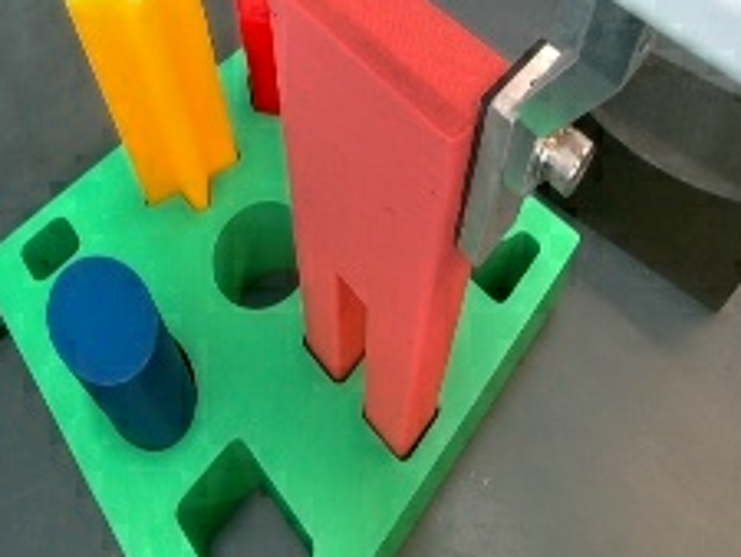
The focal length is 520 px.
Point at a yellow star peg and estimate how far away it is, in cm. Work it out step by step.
Position in the image: (136, 8)
Opposite edges: (100, 88), (211, 47)
Size in pixels = sqrt((211 - 100)^2 + (88 - 47)^2) = 118 px
Physical size ≈ 5.3 cm
Depth = focal length * physical size / size in pixels = 520 * 5.3 / 118 = 23.4 cm
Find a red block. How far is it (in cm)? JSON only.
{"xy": [380, 90], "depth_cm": 12.4}
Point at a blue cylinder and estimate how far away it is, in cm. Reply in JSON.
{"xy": [103, 321], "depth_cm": 19.8}
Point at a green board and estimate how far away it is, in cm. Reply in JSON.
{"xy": [268, 416], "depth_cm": 23.1}
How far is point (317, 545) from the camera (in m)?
0.205
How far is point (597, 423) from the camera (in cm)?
27.3
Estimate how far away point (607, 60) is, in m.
0.095
